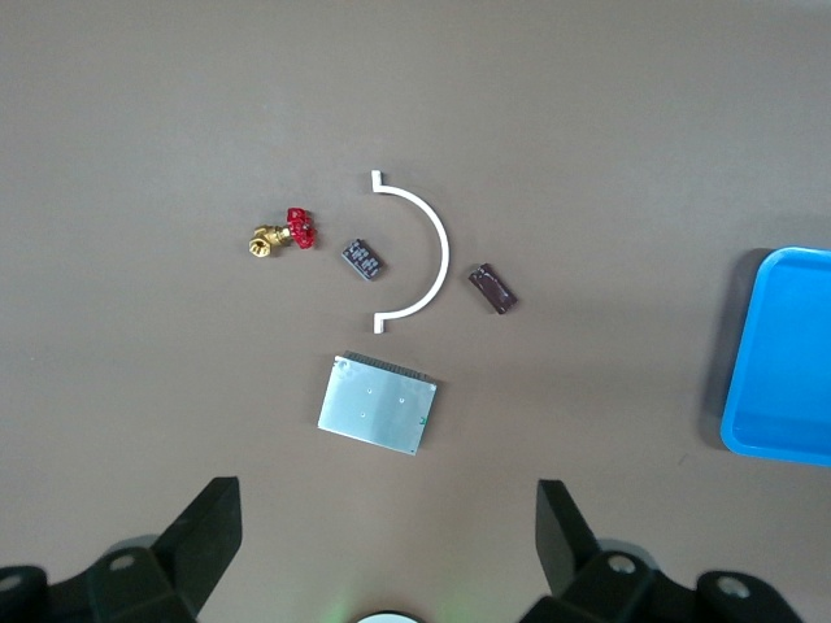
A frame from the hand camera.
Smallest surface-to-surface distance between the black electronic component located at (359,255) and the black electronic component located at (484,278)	10.6 centimetres
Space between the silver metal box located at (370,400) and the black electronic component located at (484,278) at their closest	12.0 centimetres
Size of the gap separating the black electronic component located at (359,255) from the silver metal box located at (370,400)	9.1 centimetres
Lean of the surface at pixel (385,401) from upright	90°
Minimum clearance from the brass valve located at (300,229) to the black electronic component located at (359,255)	3.6 centimetres
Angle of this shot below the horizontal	80°
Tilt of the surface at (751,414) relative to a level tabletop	1°
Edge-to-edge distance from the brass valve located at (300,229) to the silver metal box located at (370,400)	13.4 centimetres
